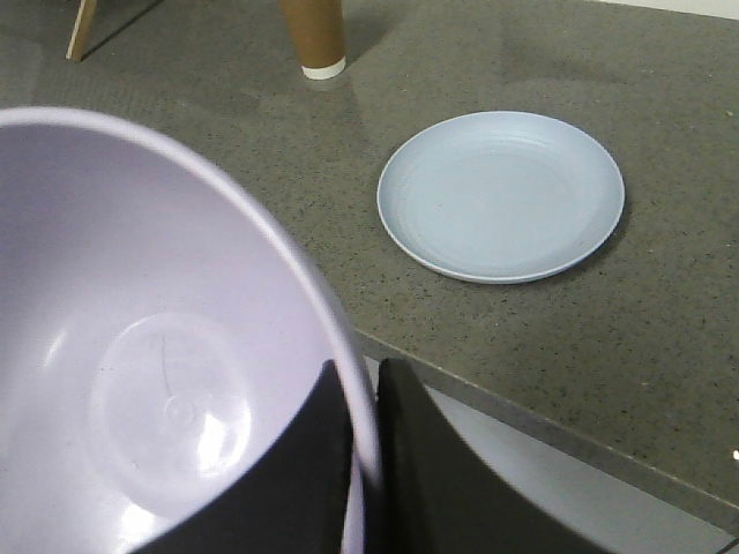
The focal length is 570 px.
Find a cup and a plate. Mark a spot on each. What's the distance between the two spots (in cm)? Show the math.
Cup: pixel (314, 20), depth ≈ 66.3 cm
Plate: pixel (493, 196), depth ≈ 54.4 cm
Offset across the image ≈ 28.1 cm
Depth offset = 66.3 - 54.4 = 11.9 cm
Total distance = sqrt(offset across the image^2 + depth offset^2) = sqrt(28.1^2 + 11.9^2) = 30.5 cm
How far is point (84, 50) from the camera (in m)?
0.871
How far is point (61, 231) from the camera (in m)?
0.145
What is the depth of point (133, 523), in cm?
15.2
